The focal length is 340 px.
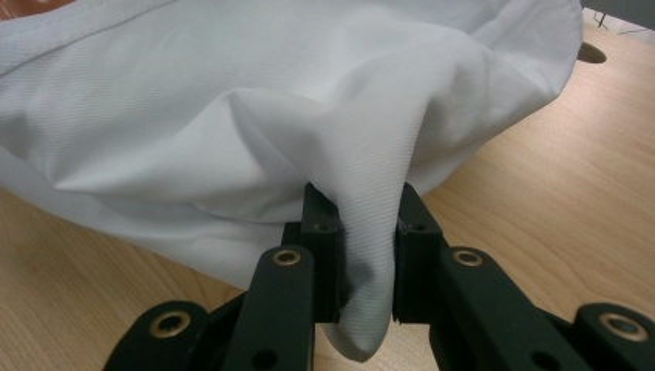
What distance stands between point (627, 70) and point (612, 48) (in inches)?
1.69

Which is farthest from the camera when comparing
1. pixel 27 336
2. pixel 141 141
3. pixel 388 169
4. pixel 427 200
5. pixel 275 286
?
pixel 427 200

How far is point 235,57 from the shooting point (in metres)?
0.121

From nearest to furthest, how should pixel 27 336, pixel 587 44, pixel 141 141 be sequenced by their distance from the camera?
pixel 141 141, pixel 27 336, pixel 587 44

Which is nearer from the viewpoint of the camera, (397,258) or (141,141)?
(397,258)

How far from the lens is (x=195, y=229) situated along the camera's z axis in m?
0.111

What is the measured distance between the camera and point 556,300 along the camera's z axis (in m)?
0.173

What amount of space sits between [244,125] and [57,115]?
0.056 metres

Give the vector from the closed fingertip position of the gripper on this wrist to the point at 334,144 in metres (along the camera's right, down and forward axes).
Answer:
(-0.007, -0.019, -0.026)

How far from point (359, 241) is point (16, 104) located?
108 millimetres

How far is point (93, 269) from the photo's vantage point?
15.8 cm

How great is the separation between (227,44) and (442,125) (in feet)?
0.271

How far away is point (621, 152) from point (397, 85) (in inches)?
10.30

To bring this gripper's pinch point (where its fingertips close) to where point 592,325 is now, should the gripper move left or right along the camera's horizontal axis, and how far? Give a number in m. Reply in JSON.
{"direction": "right", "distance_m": 0.035}

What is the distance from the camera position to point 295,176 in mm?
100

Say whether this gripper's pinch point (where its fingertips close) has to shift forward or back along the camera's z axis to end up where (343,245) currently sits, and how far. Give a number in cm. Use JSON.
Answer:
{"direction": "back", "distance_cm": 2.8}

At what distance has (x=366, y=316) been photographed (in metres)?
0.081

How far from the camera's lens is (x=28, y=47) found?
0.327 feet

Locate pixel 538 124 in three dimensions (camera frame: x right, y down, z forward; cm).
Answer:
(17.0, -5.0, 26.6)

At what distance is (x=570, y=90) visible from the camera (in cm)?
30.3

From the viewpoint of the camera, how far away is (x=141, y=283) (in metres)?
0.156

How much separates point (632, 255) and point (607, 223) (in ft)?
0.074

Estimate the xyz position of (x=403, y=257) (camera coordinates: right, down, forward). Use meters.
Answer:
(0.018, 0.016, 0.077)

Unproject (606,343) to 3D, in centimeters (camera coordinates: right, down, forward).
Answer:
(4.4, 2.5, 5.2)

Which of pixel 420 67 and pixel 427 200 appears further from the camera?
pixel 427 200

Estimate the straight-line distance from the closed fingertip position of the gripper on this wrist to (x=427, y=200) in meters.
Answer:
0.107
